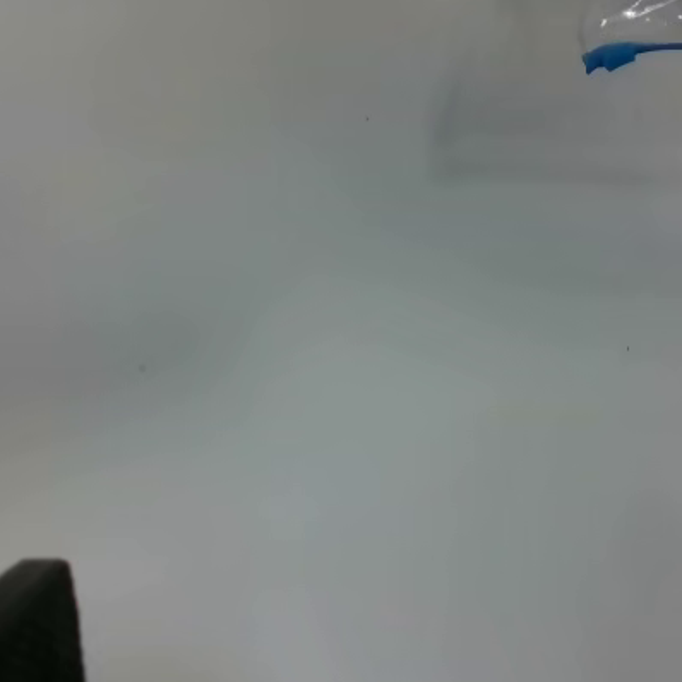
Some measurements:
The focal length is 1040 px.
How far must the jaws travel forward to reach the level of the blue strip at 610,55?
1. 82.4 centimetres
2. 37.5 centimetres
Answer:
2
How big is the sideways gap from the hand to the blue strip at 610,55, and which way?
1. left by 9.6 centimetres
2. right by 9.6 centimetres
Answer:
2
